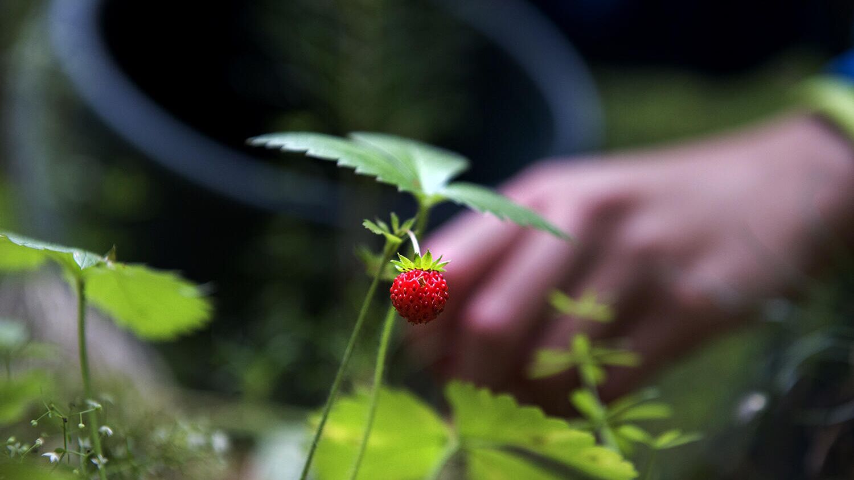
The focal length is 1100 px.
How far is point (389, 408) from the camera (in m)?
0.29
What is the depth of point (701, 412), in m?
0.37
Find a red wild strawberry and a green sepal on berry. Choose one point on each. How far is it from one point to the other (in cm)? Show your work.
Red wild strawberry: pixel (419, 288), depth ≈ 23.0 cm
Green sepal on berry: pixel (419, 263), depth ≈ 23.1 cm
Difference across the image ≈ 0.5 cm
Depth difference = 23.1 - 23.0 = 0.1 cm
Distance = sqrt(difference across the image^2 + depth difference^2) = sqrt(0.5^2 + 0.1^2) = 0.5 cm
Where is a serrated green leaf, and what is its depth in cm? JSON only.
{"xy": [345, 156], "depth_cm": 25.9}
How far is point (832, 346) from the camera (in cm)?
34.6
